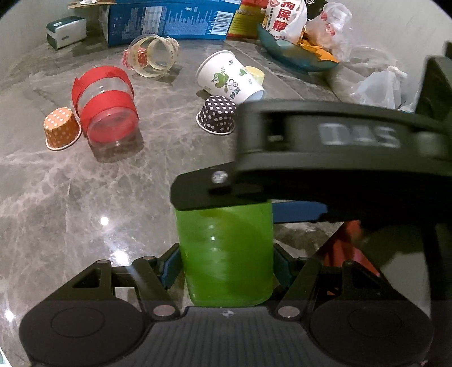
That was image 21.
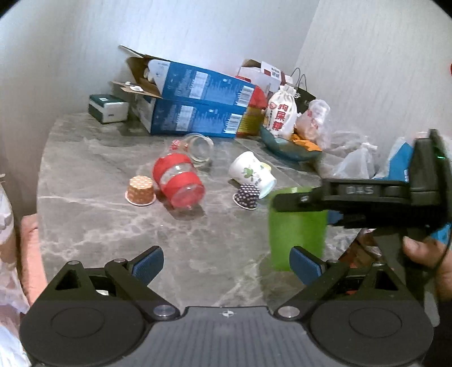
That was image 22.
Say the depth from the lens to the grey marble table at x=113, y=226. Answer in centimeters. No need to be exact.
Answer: 25 cm.
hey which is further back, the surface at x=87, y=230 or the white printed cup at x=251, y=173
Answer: The white printed cup at x=251, y=173.
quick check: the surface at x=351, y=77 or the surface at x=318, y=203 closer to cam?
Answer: The surface at x=318, y=203.
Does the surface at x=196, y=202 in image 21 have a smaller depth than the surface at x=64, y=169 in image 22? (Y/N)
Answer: Y.
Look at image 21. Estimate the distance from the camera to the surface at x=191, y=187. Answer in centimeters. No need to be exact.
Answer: 10 cm.
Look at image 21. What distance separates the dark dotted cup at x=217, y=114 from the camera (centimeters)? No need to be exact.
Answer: 23 cm.
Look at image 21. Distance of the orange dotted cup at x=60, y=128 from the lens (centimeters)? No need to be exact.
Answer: 16 cm.
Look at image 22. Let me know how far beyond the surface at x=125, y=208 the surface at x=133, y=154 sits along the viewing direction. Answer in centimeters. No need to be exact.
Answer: 14 cm.
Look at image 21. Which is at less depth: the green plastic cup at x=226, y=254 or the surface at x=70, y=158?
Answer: The green plastic cup at x=226, y=254.
